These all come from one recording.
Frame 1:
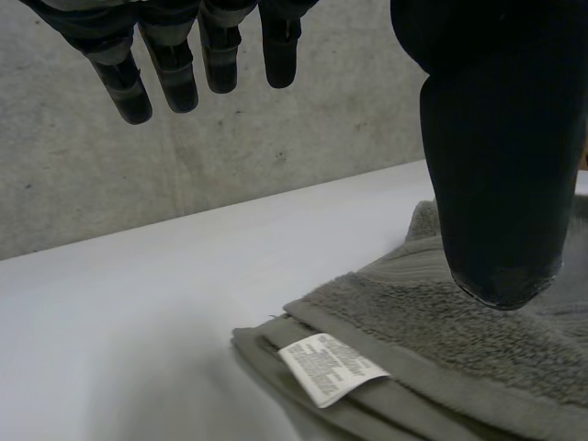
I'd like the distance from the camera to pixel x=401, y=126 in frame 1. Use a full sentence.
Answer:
Pixel x=401, y=126 in frame 1 lies at roughly 34.0 inches from the camera.
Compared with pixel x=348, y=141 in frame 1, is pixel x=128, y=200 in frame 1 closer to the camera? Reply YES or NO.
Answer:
YES
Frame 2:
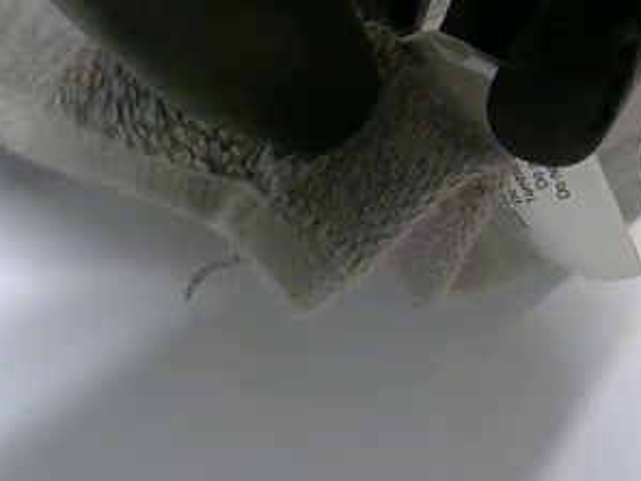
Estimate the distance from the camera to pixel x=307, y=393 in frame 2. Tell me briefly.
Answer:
The depth of pixel x=307, y=393 in frame 2 is 6.4 inches.
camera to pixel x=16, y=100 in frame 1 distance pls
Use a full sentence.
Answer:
Pixel x=16, y=100 in frame 1 lies at roughly 19.7 inches from the camera.
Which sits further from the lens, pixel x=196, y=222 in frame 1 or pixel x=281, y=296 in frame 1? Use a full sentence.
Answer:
When pixel x=281, y=296 in frame 1 and pixel x=196, y=222 in frame 1 are compared by camera distance, the farther is pixel x=196, y=222 in frame 1.
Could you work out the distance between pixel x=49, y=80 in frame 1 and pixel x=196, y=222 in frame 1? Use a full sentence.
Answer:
Pixel x=49, y=80 in frame 1 and pixel x=196, y=222 in frame 1 are 11.5 inches apart.
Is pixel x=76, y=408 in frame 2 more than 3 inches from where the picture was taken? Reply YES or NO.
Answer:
YES
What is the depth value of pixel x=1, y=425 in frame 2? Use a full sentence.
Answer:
The estimated depth of pixel x=1, y=425 in frame 2 from the camera is 5.5 inches.
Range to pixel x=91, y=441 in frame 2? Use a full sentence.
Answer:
Pixel x=91, y=441 in frame 2 appears at a camera distance of 5.7 inches.
